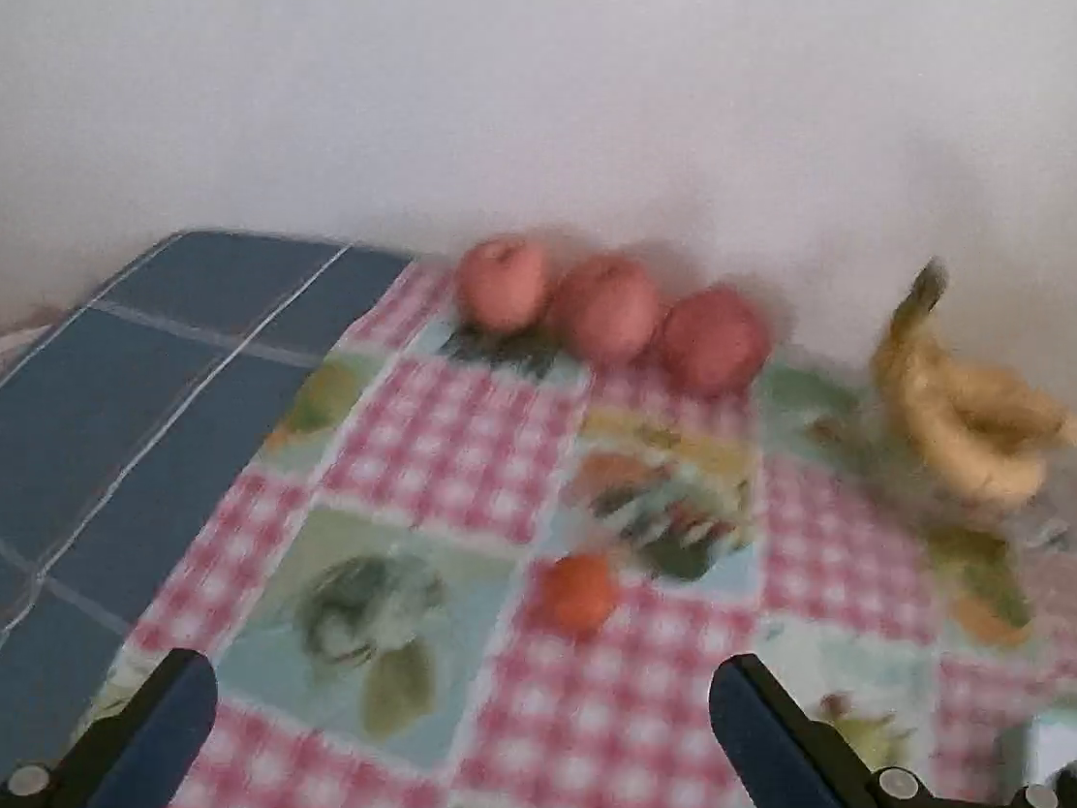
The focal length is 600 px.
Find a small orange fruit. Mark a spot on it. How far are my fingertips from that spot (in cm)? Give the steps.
Where the fingertips would meet: at (456, 633), depth ~ 13.1 cm
Small orange fruit: at (579, 591), depth ~ 25.6 cm
Ahead = object depth - fingertip depth = 25.6 - 13.1 = 12.5 cm
Right of the fingertips ~ 5.4 cm
Down from the fingertips ~ 1.5 cm
Straight-line distance = sqrt(ahead**2 + right**2 + down**2) = sqrt(12.5**2 + 5.4**2 + 1.5**2) = 13.7 cm
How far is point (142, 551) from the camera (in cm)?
29.3
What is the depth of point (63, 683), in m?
0.237
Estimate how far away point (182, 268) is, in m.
0.494
